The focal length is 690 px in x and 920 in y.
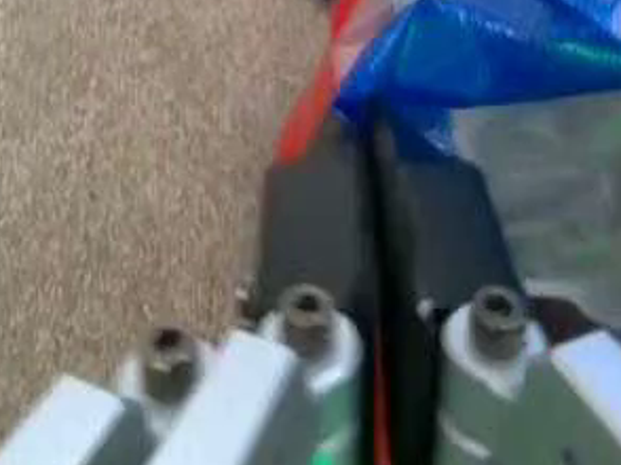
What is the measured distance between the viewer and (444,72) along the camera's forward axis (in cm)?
13.4

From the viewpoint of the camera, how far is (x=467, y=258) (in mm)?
102

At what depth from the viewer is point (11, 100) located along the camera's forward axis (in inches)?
12.61

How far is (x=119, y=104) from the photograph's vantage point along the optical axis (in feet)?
1.120

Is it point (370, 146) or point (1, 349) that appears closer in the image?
point (370, 146)

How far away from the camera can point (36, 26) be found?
0.336 meters

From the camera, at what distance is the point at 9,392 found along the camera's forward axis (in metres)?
0.286

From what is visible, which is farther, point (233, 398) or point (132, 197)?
point (132, 197)

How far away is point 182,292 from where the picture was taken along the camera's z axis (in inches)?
12.85

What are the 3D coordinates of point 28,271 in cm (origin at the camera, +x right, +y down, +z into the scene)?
(-12.2, 1.2, 30.2)

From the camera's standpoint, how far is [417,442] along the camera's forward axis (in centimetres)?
10.1

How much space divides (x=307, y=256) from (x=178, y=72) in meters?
0.272

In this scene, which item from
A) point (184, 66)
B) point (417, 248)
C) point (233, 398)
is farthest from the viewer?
point (184, 66)

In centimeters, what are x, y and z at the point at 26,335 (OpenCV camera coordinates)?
(-11.9, 3.2, 29.4)

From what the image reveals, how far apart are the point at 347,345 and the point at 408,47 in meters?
0.057

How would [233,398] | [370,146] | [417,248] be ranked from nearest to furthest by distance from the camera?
1. [233,398]
2. [417,248]
3. [370,146]

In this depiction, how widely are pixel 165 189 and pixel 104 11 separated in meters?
0.080

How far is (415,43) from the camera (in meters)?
0.131

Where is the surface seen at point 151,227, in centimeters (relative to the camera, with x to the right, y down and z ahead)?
(-7.5, -0.2, 33.0)

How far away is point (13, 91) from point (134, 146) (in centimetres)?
5.9

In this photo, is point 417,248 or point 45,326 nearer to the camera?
point 417,248

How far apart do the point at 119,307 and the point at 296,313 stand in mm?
236

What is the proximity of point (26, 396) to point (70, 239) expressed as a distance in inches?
2.14
